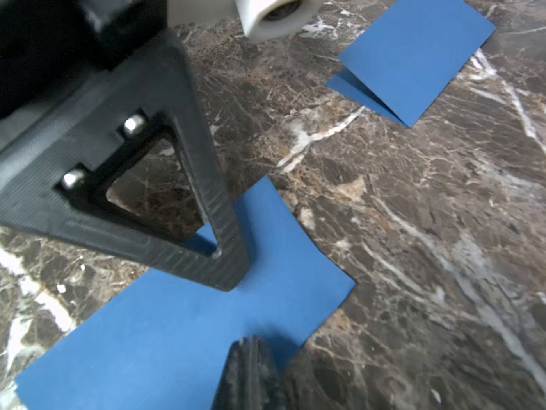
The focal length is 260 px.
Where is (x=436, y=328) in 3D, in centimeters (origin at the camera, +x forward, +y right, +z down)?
(10.9, 6.2, 4.4)

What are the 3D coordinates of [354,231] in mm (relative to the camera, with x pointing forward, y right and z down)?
(129, 38, 12)

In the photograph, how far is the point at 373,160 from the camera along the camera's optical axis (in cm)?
15.1

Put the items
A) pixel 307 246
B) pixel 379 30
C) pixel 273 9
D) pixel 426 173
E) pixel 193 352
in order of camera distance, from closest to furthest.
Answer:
pixel 273 9
pixel 193 352
pixel 307 246
pixel 426 173
pixel 379 30

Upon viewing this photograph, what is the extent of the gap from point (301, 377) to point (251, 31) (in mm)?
113

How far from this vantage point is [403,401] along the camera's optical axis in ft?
0.319

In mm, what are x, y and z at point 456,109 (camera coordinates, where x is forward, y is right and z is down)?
(169, 109, -54)

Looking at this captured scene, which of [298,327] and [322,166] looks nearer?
[298,327]

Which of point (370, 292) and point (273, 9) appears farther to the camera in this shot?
point (370, 292)

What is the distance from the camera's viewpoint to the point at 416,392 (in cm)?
9.8

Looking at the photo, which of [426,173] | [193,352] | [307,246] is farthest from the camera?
[426,173]

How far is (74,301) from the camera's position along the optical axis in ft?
0.364

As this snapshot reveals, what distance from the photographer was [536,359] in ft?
0.344

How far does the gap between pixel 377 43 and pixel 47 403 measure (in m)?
0.236

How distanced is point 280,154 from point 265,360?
10.2 cm

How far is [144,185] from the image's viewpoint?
0.143 metres

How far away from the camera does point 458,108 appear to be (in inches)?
6.68

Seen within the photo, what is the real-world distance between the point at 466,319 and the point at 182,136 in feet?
0.408

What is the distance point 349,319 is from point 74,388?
4.38 inches

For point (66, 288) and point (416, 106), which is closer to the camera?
point (66, 288)

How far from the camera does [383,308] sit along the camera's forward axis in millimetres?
112

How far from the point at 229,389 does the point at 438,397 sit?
3.01 inches

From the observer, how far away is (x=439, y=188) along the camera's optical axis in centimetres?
14.1
